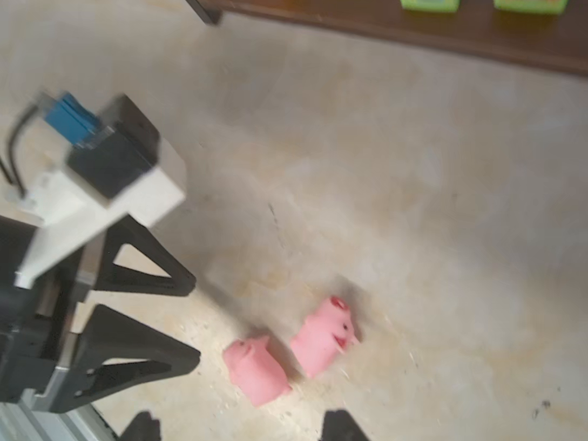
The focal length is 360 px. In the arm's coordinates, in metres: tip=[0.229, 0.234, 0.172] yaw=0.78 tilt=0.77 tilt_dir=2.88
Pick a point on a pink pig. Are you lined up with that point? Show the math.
Pink pig: pixel (324, 336)
Going straight down, the gripper lands at: (362, 332)
Error right in the image ≈ -0.018 m
Error up in the image ≈ -0.001 m
Image right, in the arm's axes = (cos(yaw), sin(yaw)) = (cos(0.78), sin(0.78)) = (0.711, 0.703)
Image up, in the arm's axes = (-sin(yaw), cos(yaw)) = (-0.703, 0.711)
Move = error right · image right + error up · image up = -0.018 · (0.711, 0.703) + (-0.001) · (-0.703, 0.711) = (-0.012, -0.013) m
New position = tip + move = (0.229, 0.234) + (-0.012, -0.013) = (0.217, 0.221) m
Length of the move = √((-0.012)² + (-0.013)²) = 0.018 m
Lined up (within 0.02 m)? 0.018 < 0.02, so yes
